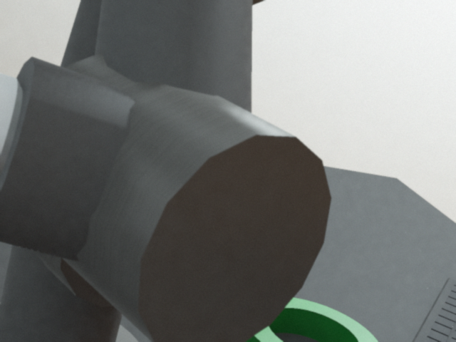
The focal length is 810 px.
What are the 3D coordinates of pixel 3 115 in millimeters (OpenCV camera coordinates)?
(-81, -20, 294)

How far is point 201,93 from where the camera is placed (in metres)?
0.332

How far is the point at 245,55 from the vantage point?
0.367 metres

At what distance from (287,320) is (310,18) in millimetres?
2732

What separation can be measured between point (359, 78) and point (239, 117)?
3.027 m

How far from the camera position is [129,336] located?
53.9 centimetres

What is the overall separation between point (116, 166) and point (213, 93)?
0.195 ft

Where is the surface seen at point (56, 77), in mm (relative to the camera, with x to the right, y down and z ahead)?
(-64, -35, 305)

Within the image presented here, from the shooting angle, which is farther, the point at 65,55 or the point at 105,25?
the point at 65,55

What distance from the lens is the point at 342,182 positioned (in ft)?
3.840

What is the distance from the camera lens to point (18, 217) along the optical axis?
0.295 metres

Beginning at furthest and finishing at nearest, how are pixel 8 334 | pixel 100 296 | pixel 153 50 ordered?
pixel 8 334, pixel 100 296, pixel 153 50

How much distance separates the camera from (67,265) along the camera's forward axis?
0.417 metres

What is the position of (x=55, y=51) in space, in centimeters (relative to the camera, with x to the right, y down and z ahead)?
(-78.5, -54.5, 371.7)

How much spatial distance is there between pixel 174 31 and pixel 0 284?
35.7 cm

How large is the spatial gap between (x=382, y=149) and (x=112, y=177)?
10.077ft

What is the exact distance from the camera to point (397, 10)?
316.9 centimetres

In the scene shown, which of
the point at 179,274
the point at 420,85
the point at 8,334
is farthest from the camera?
the point at 420,85

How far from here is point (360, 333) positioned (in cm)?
66.2

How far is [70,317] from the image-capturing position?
45.9 centimetres

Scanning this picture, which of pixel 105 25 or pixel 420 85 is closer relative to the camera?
pixel 105 25

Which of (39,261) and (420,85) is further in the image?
(420,85)

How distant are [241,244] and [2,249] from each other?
429 mm
